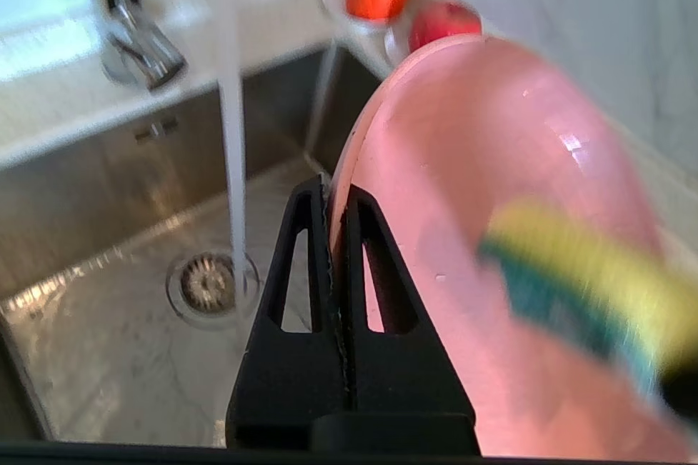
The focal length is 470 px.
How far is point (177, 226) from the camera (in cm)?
67.2
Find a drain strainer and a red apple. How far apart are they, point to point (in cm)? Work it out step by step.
Drain strainer: pixel (200, 274), depth ≈ 64.3 cm
Red apple: pixel (448, 17), depth ≈ 49.7 cm
Difference across the image ≈ 41.3 cm
Depth difference = 64.3 - 49.7 = 14.6 cm
Total distance = √(difference across the image² + depth difference²) = √(41.3² + 14.6²) = 43.8 cm
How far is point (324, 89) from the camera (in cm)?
64.1
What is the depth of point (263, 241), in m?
0.678
